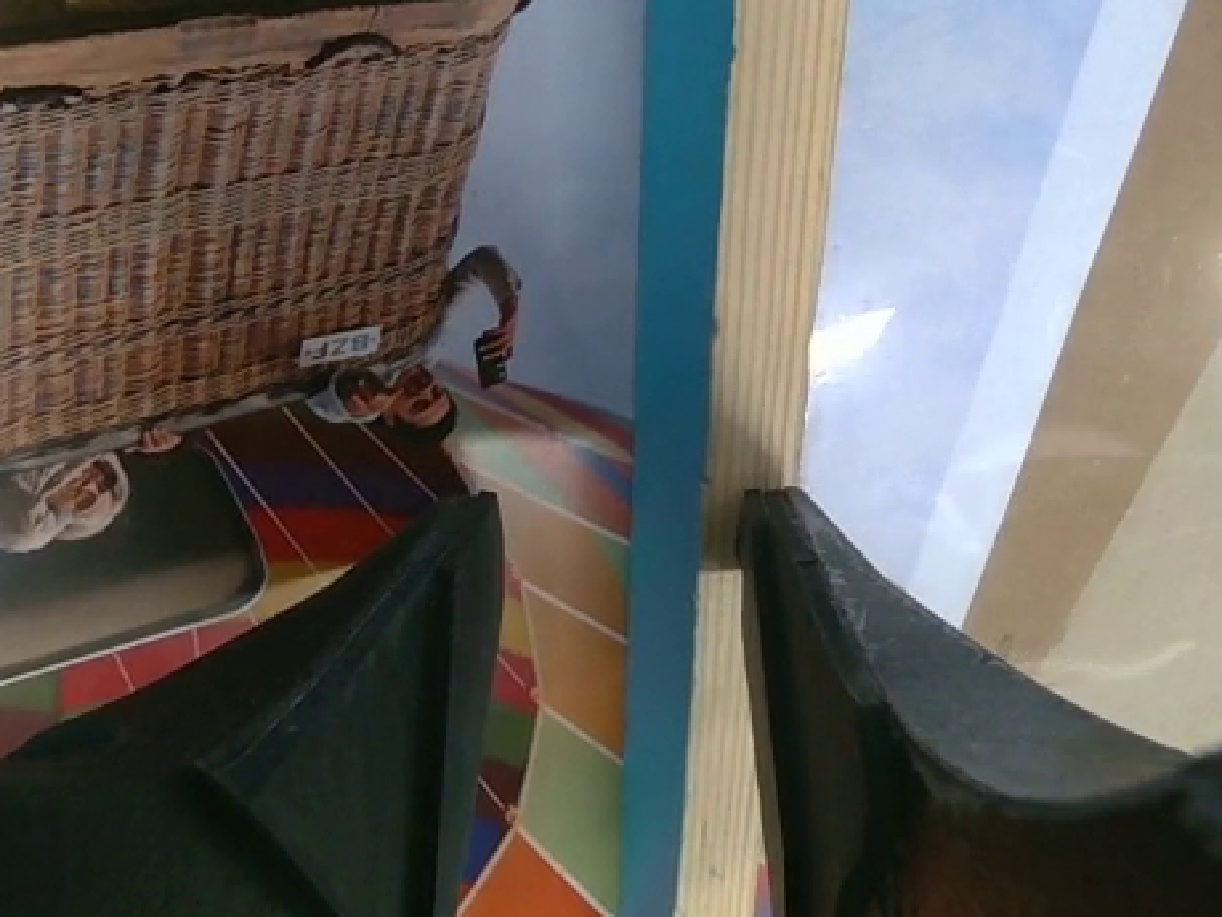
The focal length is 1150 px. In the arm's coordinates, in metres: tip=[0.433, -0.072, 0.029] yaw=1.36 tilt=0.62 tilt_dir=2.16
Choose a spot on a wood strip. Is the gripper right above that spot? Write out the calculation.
Wood strip: at (803, 11)
Going straight down, the gripper lands at: (588, 471)
Error right in the picture ≈ 0.020 m
Error up in the picture ≈ 0.063 m
Picture right, in the arm's axes = (cos(yaw), sin(yaw)) = (cos(1.36), sin(1.36)) = (0.209, 0.978)
Picture up, in the arm's axes = (-sin(yaw), cos(yaw)) = (-0.978, 0.209)
Move = error right · picture right + error up · picture up = 0.020 · (0.209, 0.978) + 0.063 · (-0.978, 0.209) = (-0.057, 0.033) m
Goal = tip + move = (0.433, -0.072) + (-0.057, 0.033) = (0.376, -0.039) m
Length of the move = √((-0.057)² + 0.033²) = 0.066 m
Lined up (within 0.02 m)? 0.066 ≥ 0.02, so no
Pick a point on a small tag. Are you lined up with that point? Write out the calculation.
Small tag: at (333, 349)
Going straight down, the gripper lands at: (588, 471)
Error right in the picture ≈ -0.032 m
Error up in the picture ≈ 0.025 m
Picture right, in the arm's axes = (cos(yaw), sin(yaw)) = (cos(1.36), sin(1.36)) = (0.209, 0.978)
Picture up, in the arm's axes = (-sin(yaw), cos(yaw)) = (-0.978, 0.209)
Move = error right · picture right + error up · picture up = -0.032 · (0.209, 0.978) + 0.025 · (-0.978, 0.209) = (-0.031, -0.026) m
Goal = tip + move = (0.433, -0.072) + (-0.031, -0.026) = (0.402, -0.098) m
Length of the move = √((-0.031)² + (-0.026)²) = 0.040 m
Lined up (within 0.02 m)? 0.040 ≥ 0.02, so no
